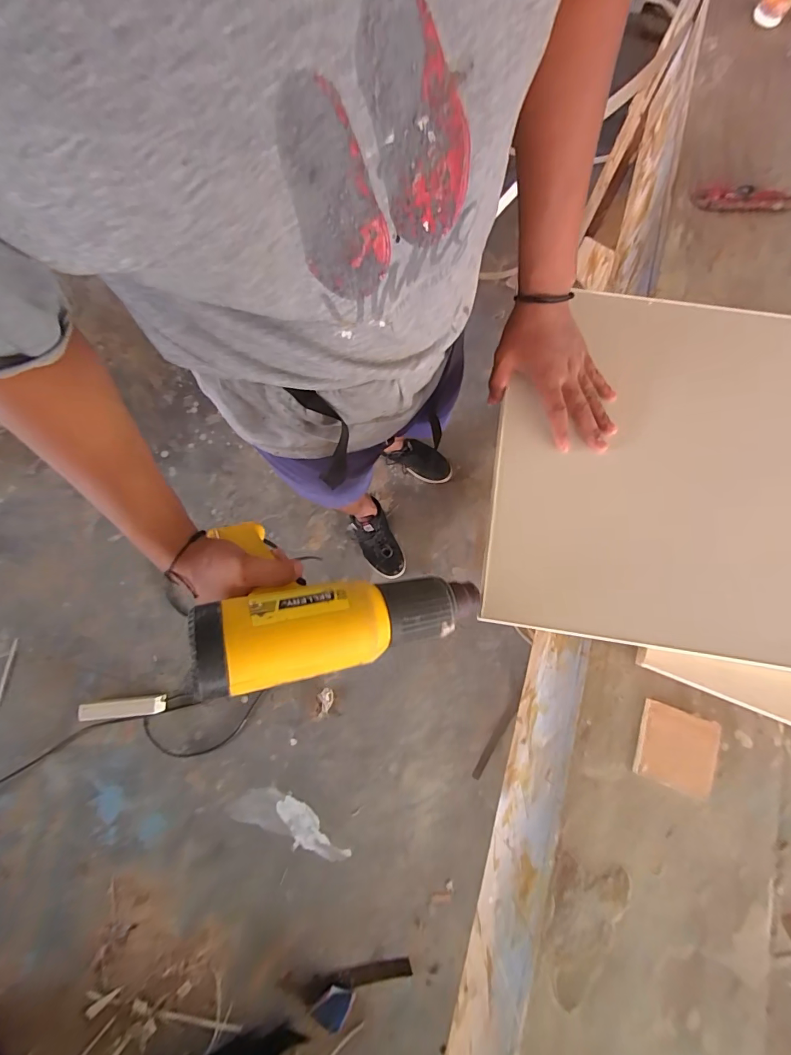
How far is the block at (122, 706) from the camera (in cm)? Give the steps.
Edge pixels: (77, 713), (166, 704)
Actual span ≈ 23.4 cm
Span in the image = sqrt((166 - 77)^2 + (713 - 704)^2) = 89 px
Focal length ≈ 430 px
Depth = focal length * actual span / span in the image = 430 * 23.4 / 89 = 113.1 cm
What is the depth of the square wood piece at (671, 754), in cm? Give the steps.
Edge pixels: (638, 737), (717, 764)
Actual span ≈ 8.0 cm
Span in the image = sqrt((717 - 638)^2 + (764 - 737)^2) = 83 px
Depth = focal length * actual span / span in the image = 430 * 8.0 / 83 = 41.4 cm
